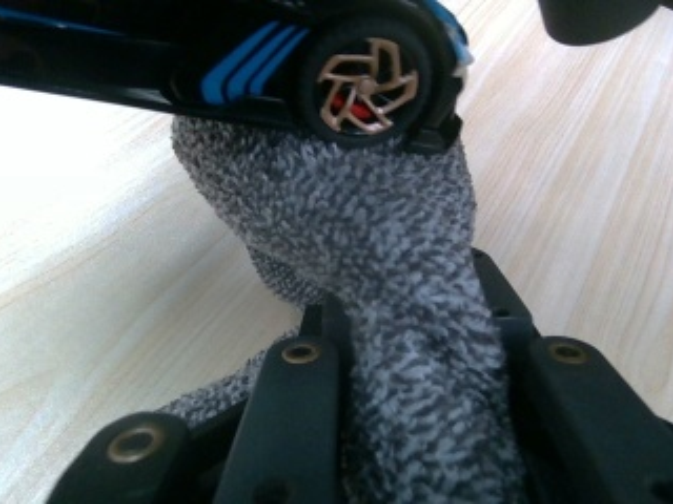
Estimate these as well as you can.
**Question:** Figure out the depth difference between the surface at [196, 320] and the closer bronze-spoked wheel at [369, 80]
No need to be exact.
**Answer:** 82mm

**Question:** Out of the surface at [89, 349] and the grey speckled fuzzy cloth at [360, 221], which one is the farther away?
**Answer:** The surface at [89, 349]

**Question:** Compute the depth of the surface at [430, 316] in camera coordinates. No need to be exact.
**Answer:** 73mm

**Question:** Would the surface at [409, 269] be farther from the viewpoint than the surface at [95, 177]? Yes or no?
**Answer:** No

